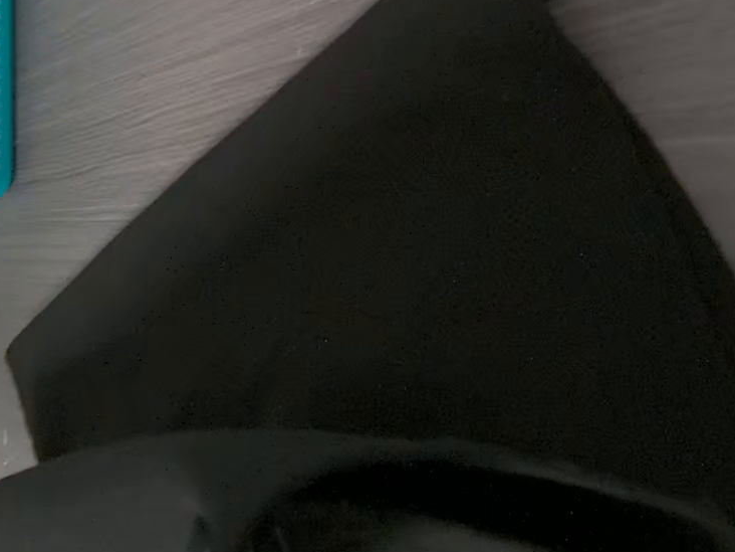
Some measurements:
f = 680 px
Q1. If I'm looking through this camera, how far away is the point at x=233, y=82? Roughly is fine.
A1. About 33cm

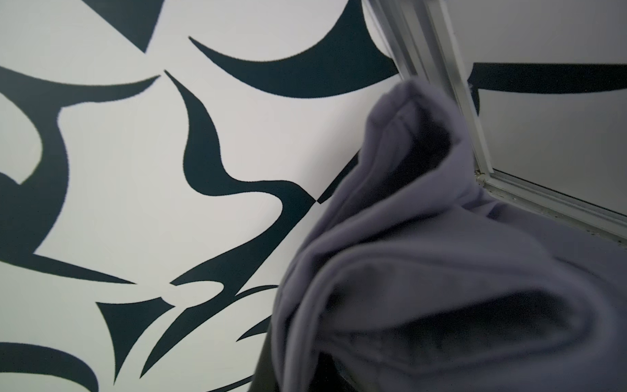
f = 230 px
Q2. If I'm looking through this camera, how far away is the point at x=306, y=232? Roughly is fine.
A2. About 27cm

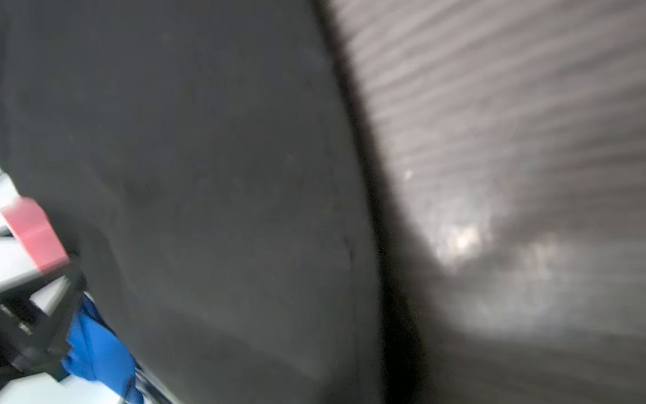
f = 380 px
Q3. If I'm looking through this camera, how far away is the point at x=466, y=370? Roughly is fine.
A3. About 8cm

